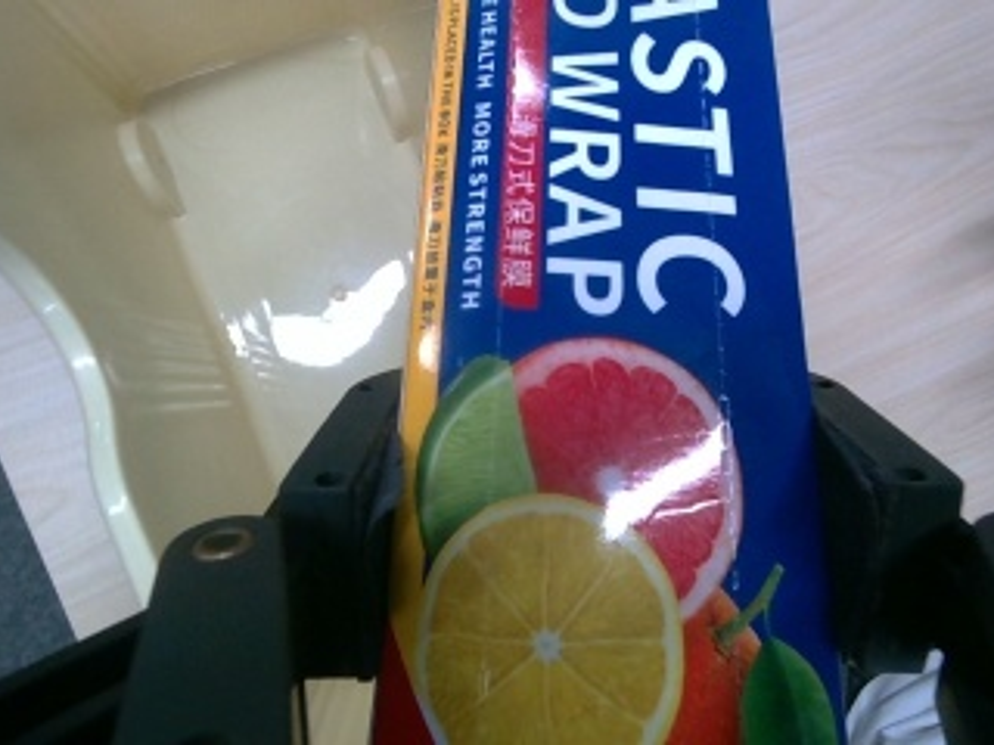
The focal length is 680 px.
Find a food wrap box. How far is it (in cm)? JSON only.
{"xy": [610, 582], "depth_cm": 7.9}
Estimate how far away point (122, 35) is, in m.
0.320
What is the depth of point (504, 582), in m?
0.079
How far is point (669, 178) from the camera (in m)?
0.101
